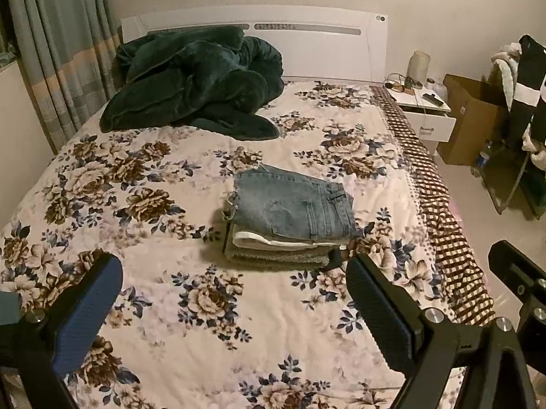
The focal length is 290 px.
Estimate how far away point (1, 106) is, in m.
1.087
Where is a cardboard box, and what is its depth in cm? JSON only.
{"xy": [466, 96], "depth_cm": 152.2}
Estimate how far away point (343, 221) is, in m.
0.702
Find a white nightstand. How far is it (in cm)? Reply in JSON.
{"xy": [432, 124], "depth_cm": 158.3}
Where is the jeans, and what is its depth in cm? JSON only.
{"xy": [275, 201], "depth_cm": 76.1}
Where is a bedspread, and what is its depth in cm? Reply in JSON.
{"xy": [212, 355], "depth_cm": 61.3}
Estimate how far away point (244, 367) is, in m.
0.587
